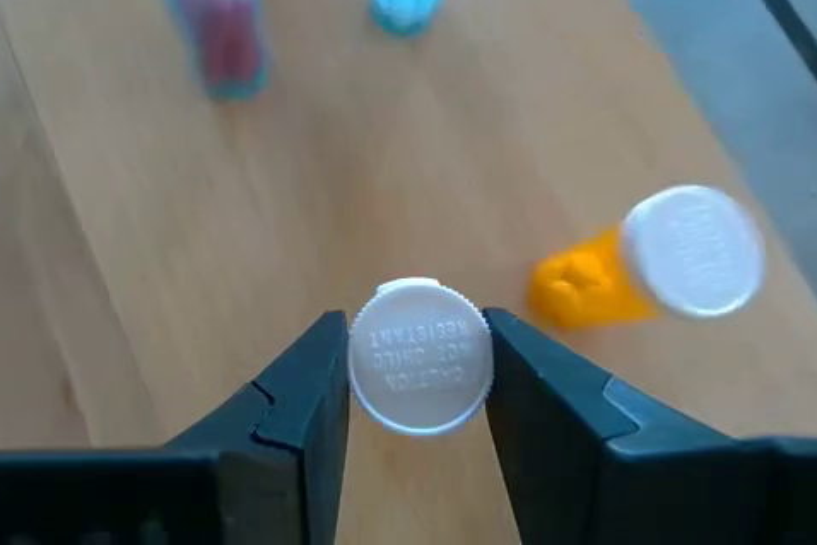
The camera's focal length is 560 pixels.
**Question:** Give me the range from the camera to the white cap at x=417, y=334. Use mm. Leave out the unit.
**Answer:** 94

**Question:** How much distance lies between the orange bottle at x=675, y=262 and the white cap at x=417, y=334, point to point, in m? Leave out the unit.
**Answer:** 0.054

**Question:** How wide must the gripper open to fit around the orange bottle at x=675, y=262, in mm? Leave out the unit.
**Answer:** 23

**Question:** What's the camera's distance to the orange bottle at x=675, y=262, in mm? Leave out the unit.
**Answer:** 106

